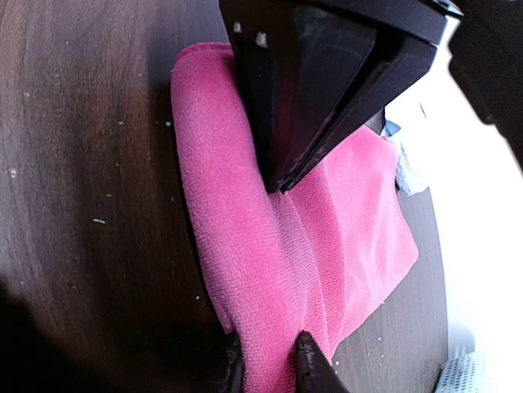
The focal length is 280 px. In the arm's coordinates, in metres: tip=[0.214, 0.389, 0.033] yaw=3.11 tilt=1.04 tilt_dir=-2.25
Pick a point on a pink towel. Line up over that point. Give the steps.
Pink towel: pixel (309, 258)
Where the gripper would land: (230, 336)
Error right in the image: about 0.019 m
Error up in the image: about 0.033 m
Image right, in the arm's axes = (cos(yaw), sin(yaw)) = (cos(3.11), sin(3.11)) = (-1.000, 0.032)
Image up, in the arm's axes = (-sin(yaw), cos(yaw)) = (-0.032, -1.000)
Move = error right * image right + error up * image up = 0.019 * (-1.000, 0.032) + 0.033 * (-0.032, -1.000) = (-0.020, -0.032) m
New position = tip + move = (0.214, 0.389) + (-0.020, -0.032) = (0.194, 0.357) m
Length of the move = sqrt((-0.020)^2 + (-0.032)^2) = 0.038 m
Lined up before the move (within 0.02 m)? 0.038 >= 0.02, so no
